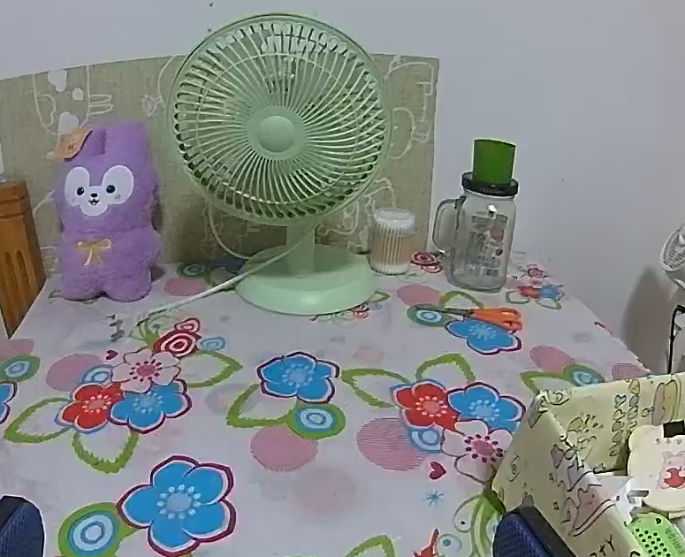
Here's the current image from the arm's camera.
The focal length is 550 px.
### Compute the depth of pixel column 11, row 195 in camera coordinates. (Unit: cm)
61.1 centimeters.

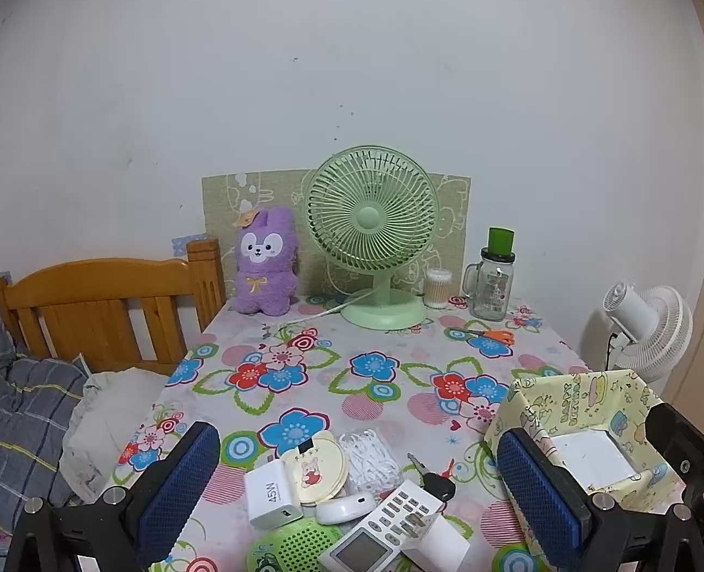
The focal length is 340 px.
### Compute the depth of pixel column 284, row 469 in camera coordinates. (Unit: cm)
27.6 centimeters.

